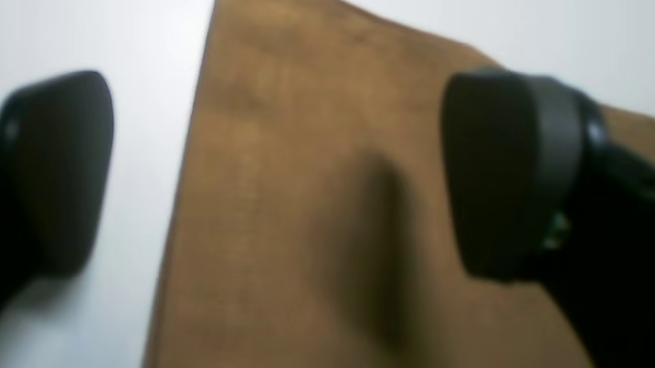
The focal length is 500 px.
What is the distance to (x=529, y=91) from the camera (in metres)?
0.071

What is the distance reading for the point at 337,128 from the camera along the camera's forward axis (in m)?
0.139

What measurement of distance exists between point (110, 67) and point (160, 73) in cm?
1.2

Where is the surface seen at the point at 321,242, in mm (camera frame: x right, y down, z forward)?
(-2, 15, 133)

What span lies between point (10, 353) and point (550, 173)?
0.381ft

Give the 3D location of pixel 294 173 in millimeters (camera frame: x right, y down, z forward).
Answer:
(-9, -3, 133)

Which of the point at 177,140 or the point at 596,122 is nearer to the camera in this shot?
the point at 596,122

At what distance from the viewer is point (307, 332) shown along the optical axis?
0.129 m

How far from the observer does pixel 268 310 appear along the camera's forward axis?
0.411 ft

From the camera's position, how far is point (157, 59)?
12.3cm

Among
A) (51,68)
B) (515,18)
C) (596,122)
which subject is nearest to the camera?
(596,122)

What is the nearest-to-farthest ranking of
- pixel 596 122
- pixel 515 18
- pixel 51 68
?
pixel 596 122 < pixel 51 68 < pixel 515 18

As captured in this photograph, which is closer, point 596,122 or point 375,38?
point 596,122

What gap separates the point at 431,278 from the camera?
141 millimetres

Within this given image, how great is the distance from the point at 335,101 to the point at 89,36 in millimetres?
67

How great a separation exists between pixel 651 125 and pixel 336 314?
12.3 cm

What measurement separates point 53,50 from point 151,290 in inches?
2.52

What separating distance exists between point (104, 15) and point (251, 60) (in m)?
0.040

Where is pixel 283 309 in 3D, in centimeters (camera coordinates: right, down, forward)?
(-1.1, 3.1, 12.7)

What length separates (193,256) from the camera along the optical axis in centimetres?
12.2

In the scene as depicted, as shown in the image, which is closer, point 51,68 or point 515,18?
point 51,68

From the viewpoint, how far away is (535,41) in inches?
6.32

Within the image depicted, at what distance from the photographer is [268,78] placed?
5.19 inches
